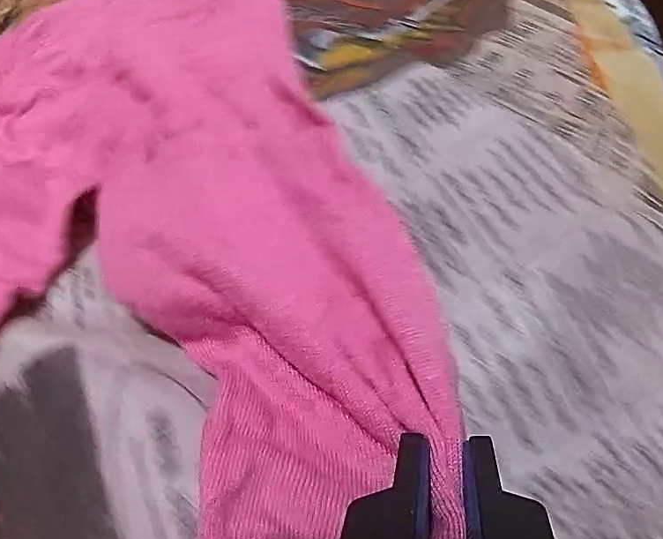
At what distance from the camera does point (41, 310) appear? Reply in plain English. The depth is 14.5cm.
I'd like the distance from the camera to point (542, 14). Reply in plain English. I'd estimate 33.1cm.
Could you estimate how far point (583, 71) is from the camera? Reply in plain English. The camera is 29.3cm from point (583, 71).
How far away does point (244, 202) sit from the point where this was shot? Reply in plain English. 14.8cm.
